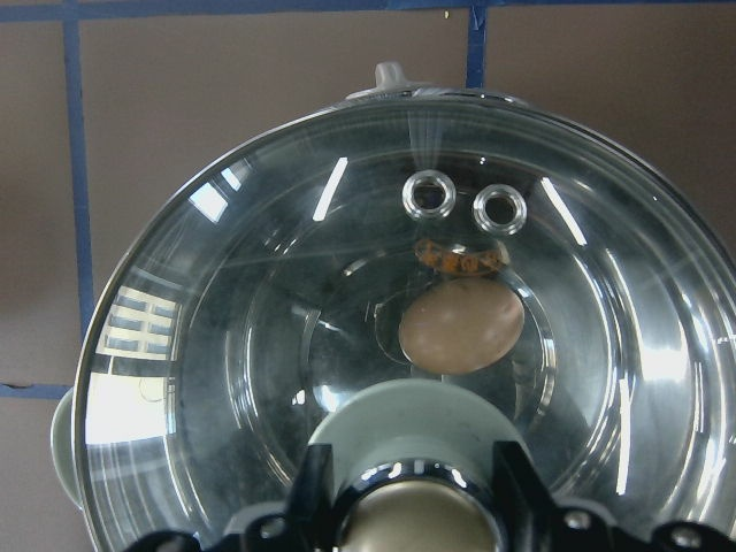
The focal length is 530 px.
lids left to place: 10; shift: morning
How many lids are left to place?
10 lids
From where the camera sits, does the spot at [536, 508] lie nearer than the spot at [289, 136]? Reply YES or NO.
YES
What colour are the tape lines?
blue
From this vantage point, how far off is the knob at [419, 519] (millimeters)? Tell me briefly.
Roughly 128 millimeters.
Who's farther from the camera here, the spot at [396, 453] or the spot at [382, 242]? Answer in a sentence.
It's the spot at [382, 242].
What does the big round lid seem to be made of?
clear glass
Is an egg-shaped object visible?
Yes, an egg-shaped object is visible.
